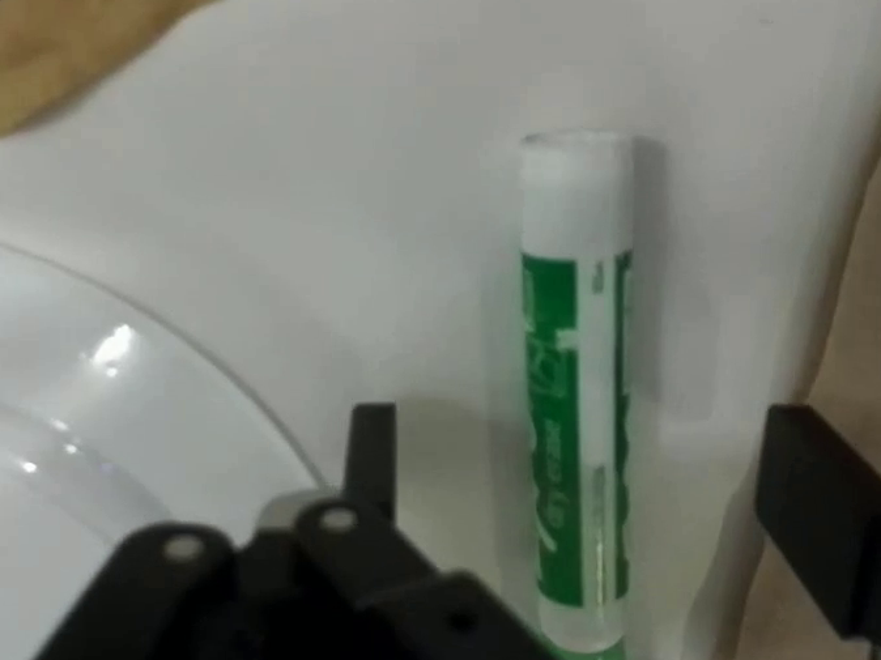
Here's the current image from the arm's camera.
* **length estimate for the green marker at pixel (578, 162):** 10 cm.
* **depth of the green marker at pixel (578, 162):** 15 cm.
